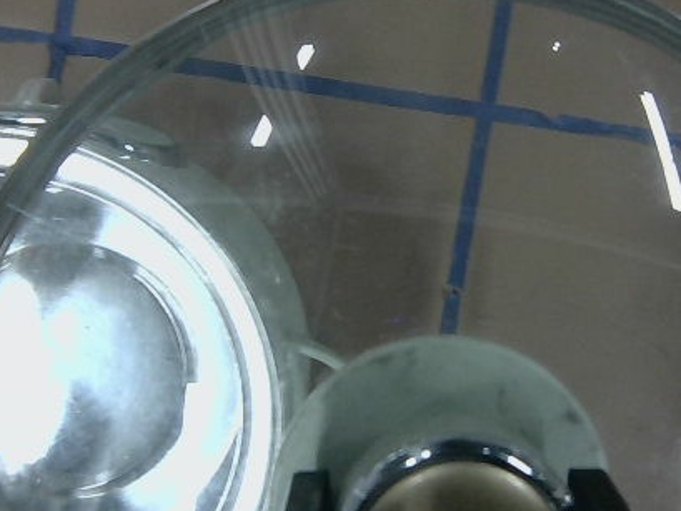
Q1. Which is closer to where the photo was taken from, the point at (382, 258) or the point at (4, 210)?
A1. point at (4, 210)

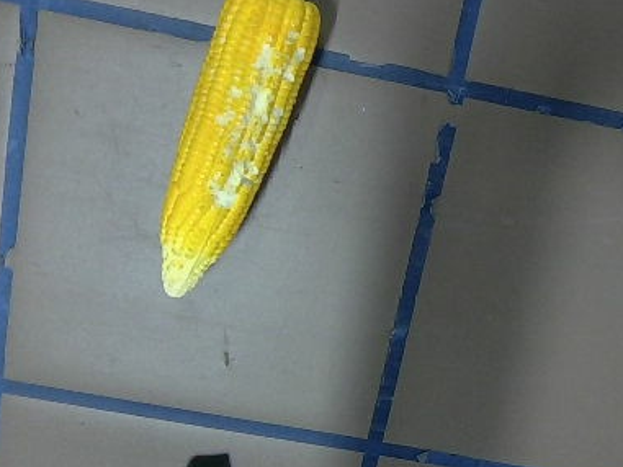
Q2. Which is closer to where the photo was taken from, the point at (530, 59) or the point at (138, 462)?
A2. point at (530, 59)

